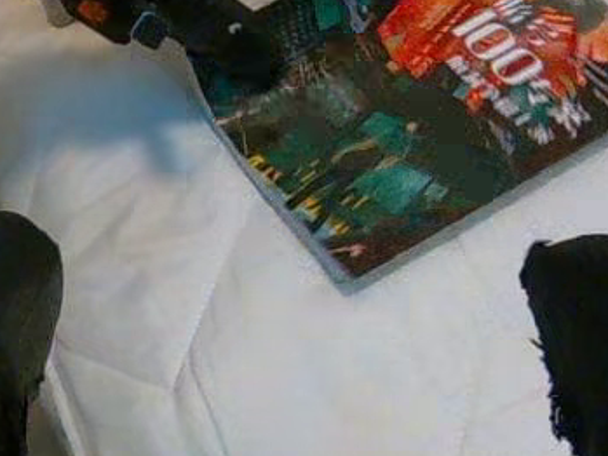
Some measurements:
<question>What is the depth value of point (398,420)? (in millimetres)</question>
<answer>It's 259 millimetres away.</answer>
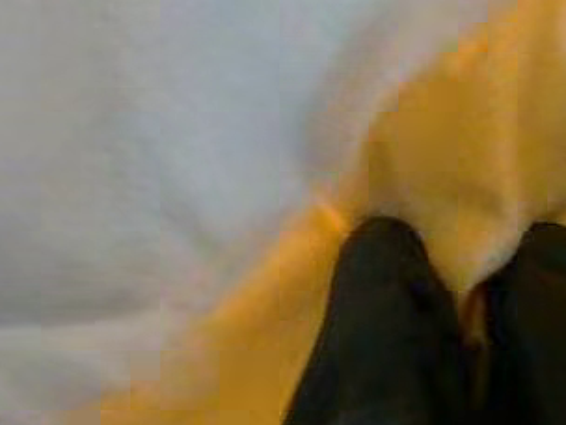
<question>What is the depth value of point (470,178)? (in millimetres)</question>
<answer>It's 83 millimetres away.</answer>
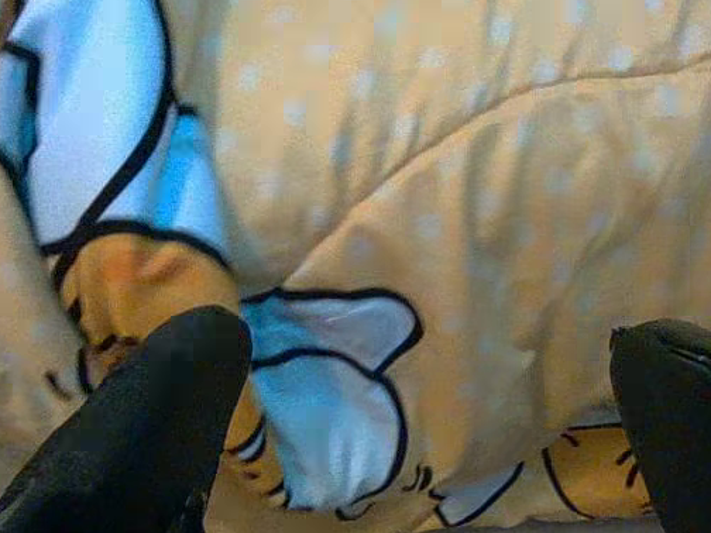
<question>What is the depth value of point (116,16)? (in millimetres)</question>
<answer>It's 230 millimetres away.</answer>
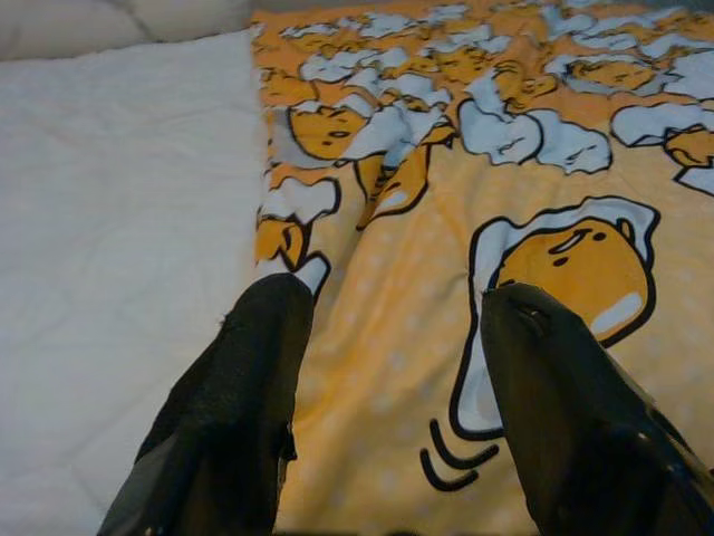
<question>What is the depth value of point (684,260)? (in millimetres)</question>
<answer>It's 319 millimetres away.</answer>
